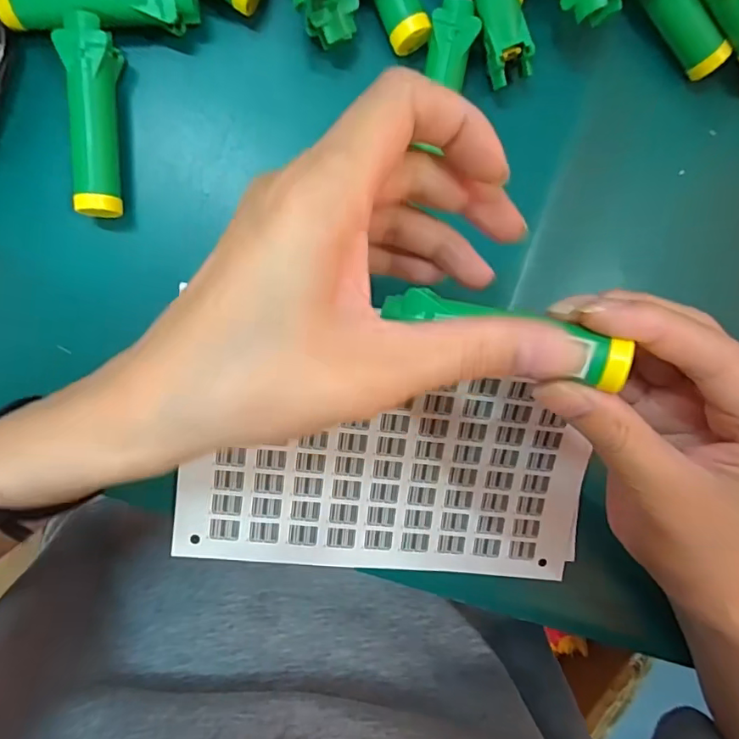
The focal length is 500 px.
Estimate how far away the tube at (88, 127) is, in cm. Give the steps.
Edge pixels: (81, 10), (109, 219)
Actual span ≈ 9.6 cm
Span in pixels = sqrt((109 - 81)^2 + (219 - 10)^2) = 211 px
Distance = focal length * actual span / span in pixels = 500 * 9.6 / 211 = 22.7 cm
